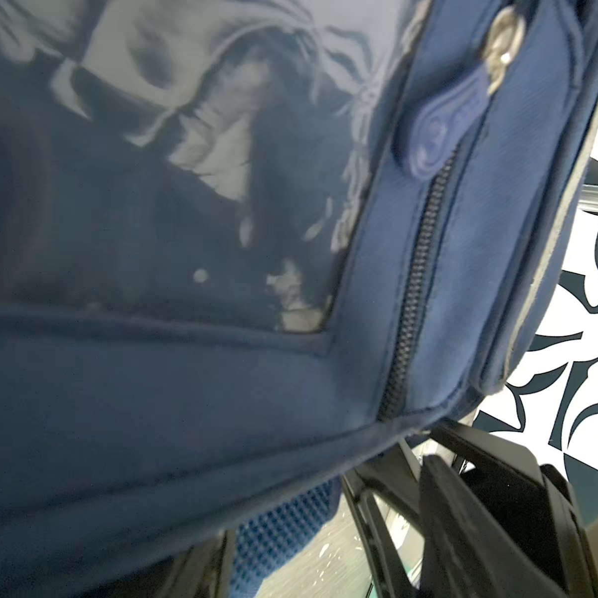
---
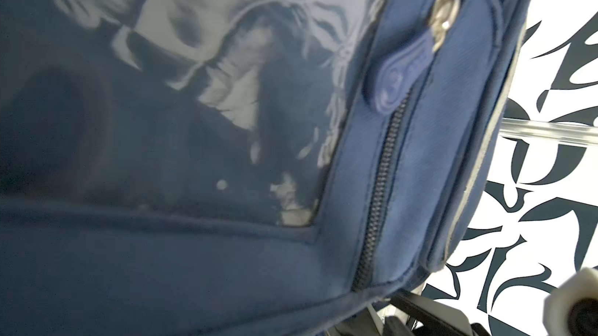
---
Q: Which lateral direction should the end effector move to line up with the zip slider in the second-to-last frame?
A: right
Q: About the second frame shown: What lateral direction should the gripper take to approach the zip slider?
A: right
